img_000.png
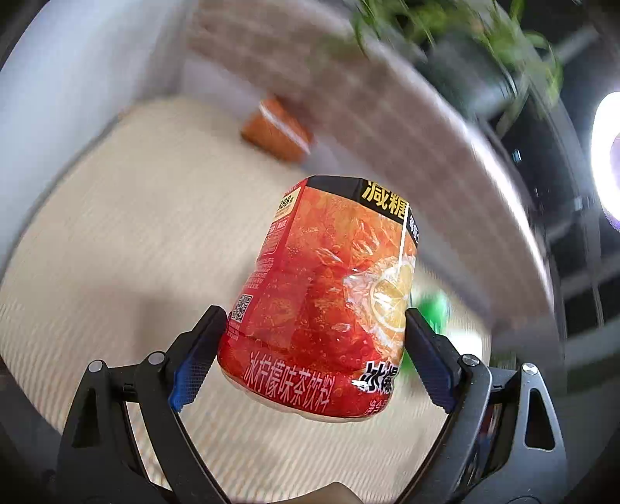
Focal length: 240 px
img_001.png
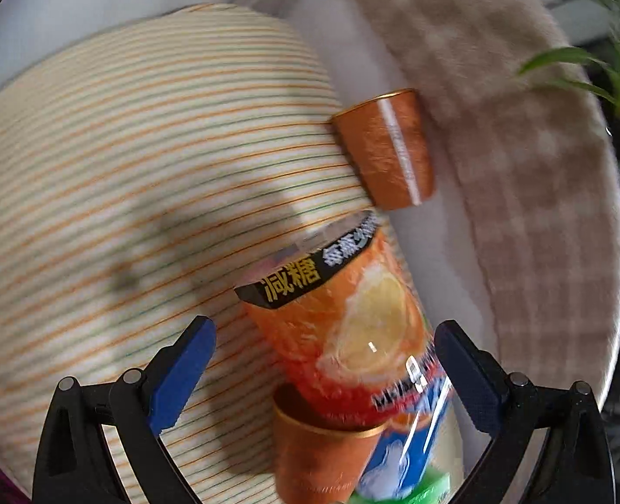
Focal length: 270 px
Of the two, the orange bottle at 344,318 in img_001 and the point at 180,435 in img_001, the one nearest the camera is the orange bottle at 344,318 in img_001.
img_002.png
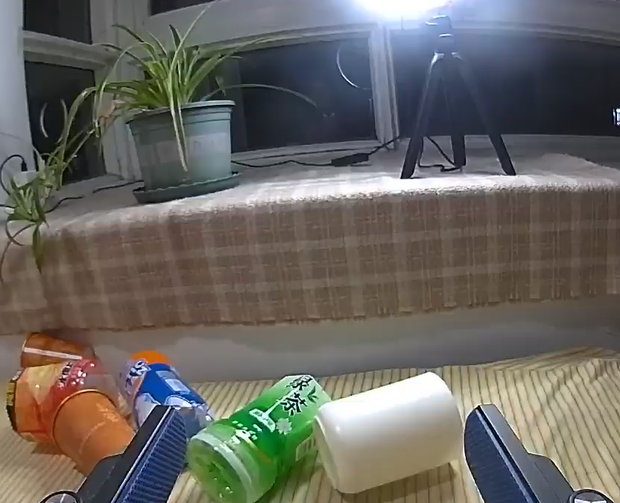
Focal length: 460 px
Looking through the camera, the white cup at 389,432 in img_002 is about 28cm away.
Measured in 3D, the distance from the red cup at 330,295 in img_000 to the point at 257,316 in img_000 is 3cm.
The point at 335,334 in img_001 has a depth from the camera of 9cm.
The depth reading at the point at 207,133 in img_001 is 14cm.
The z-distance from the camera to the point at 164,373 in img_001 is 7cm.
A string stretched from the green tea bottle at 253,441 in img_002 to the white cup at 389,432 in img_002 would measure 9cm.
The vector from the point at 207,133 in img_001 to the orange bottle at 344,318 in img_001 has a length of 13cm.
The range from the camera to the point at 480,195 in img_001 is 16cm.
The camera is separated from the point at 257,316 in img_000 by 8cm.
